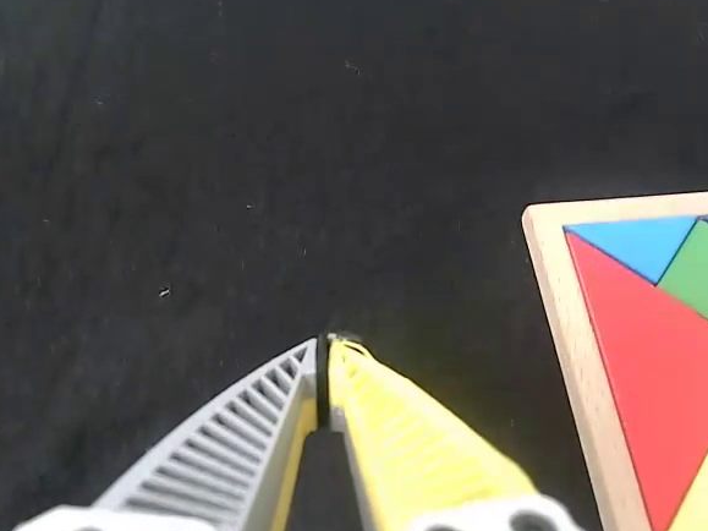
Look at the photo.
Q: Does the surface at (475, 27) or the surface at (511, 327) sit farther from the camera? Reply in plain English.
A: My answer is the surface at (475, 27).
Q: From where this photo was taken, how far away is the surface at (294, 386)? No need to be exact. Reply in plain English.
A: Around 110 mm.
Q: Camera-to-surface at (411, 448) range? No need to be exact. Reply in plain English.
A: I'd estimate 94 mm.
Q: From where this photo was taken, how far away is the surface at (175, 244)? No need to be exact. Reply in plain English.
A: Depth: 195 mm.
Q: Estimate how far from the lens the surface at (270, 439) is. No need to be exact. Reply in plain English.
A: Approximately 95 mm.
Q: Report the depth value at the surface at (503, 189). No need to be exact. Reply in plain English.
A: Close to 205 mm.
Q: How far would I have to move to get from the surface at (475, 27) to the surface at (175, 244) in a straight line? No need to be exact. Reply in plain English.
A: Approximately 156 mm.
